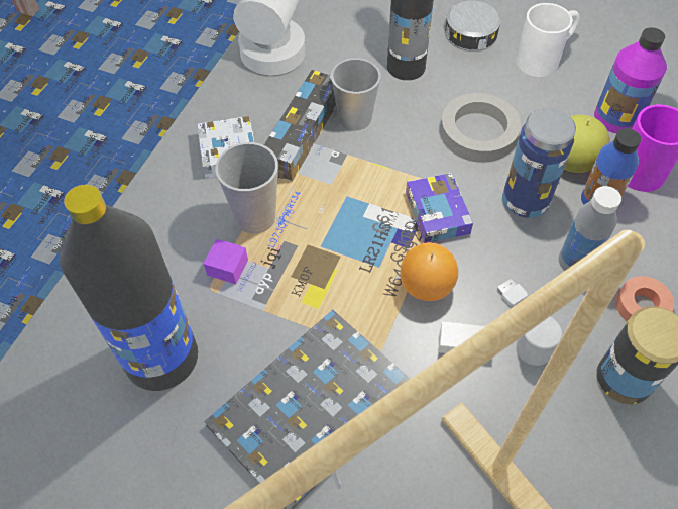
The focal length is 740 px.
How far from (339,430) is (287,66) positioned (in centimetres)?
85.4

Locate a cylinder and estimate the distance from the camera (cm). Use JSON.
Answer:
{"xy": [540, 342], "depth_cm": 83.6}

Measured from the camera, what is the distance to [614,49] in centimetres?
116.5

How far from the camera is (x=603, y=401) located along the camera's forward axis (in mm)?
848

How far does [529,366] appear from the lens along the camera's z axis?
2.863ft

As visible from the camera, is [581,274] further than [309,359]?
No

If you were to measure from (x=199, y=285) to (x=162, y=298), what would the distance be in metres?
0.206

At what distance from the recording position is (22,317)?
6.123 ft

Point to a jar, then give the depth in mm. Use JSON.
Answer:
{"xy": [539, 162], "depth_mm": 888}

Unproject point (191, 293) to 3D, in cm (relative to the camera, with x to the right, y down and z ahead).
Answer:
(-18.6, 4.9, 93.1)

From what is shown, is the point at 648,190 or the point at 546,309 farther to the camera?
the point at 648,190

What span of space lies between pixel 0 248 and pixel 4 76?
66.0cm

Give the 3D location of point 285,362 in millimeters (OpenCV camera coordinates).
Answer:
(-63, 126, 866)

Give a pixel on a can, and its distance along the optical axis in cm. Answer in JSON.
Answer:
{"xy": [472, 25], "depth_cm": 114.5}

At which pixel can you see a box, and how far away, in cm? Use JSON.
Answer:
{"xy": [302, 123], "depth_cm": 102.8}

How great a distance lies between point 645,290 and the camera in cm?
91.3

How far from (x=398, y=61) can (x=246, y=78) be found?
0.233 metres

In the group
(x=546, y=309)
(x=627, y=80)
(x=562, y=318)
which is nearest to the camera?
(x=546, y=309)

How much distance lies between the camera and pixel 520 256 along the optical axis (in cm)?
95.7

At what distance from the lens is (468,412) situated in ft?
2.723

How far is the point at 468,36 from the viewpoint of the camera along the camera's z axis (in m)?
1.139
